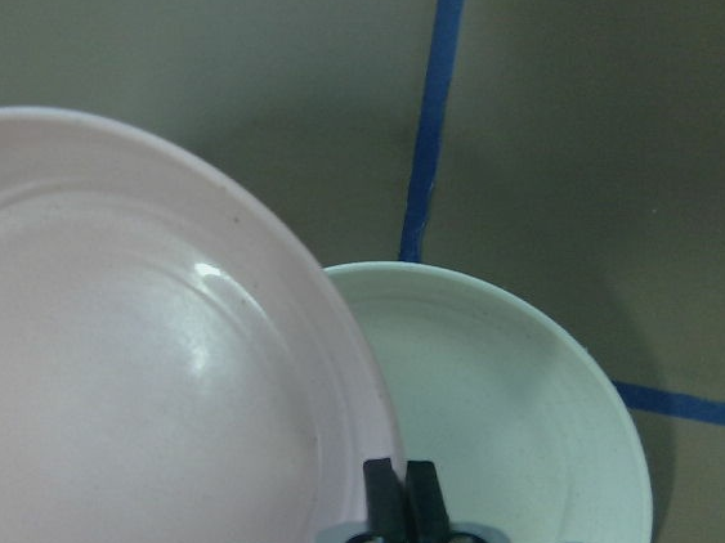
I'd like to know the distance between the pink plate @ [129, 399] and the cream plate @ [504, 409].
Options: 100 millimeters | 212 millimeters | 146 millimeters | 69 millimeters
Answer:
146 millimeters
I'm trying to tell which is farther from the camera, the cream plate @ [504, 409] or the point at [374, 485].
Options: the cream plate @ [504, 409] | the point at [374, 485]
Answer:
the cream plate @ [504, 409]
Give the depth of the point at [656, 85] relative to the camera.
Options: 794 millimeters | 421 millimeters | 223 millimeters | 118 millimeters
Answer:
223 millimeters
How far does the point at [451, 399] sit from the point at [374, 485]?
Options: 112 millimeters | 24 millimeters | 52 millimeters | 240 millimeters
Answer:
112 millimeters
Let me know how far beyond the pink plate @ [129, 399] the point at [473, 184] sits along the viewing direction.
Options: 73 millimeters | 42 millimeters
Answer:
73 millimeters
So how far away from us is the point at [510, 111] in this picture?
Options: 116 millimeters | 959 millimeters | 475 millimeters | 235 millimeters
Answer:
235 millimeters
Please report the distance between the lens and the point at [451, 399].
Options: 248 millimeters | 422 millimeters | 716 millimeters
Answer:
248 millimeters
